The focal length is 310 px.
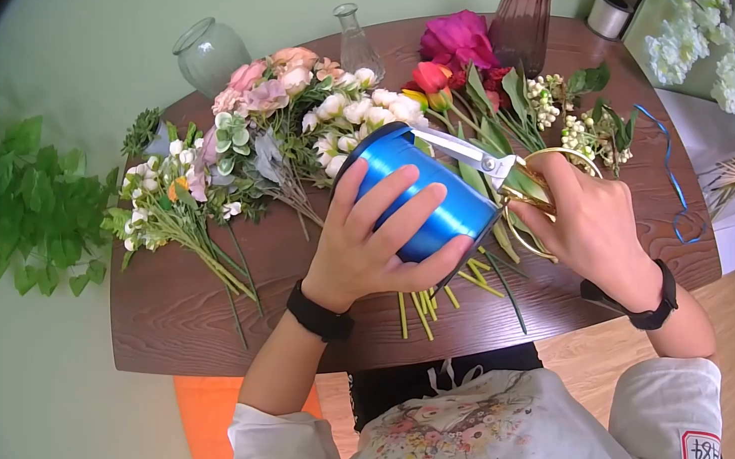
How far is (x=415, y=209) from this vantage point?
6.65 inches

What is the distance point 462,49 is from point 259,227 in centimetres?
39.6

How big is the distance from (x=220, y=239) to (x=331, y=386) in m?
0.85

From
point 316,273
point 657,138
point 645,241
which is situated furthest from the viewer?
point 657,138

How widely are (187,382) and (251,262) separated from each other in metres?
0.72

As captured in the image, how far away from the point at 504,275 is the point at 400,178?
0.763ft

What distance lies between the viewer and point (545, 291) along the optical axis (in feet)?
1.07

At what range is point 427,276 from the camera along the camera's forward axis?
17.1 centimetres

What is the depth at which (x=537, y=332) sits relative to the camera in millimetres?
316

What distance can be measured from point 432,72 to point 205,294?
453 millimetres

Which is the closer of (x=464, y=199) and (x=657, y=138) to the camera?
(x=464, y=199)

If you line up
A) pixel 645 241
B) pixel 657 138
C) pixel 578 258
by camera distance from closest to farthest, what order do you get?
pixel 578 258
pixel 645 241
pixel 657 138

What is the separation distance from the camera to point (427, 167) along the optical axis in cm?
20.3

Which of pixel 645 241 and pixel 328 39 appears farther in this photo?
pixel 328 39

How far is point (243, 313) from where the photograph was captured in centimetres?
40.3

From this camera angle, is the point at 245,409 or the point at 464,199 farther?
the point at 245,409

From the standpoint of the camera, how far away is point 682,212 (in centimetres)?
29.6

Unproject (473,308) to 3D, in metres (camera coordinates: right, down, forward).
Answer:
(0.123, 0.092, 0.339)

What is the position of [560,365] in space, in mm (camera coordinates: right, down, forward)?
(708, 495, 898)

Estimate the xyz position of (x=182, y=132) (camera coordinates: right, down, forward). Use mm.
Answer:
(-407, -219, 564)

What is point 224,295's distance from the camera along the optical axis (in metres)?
0.42

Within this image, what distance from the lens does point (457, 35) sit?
38.0cm

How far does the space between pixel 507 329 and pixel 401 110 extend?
29.0 centimetres
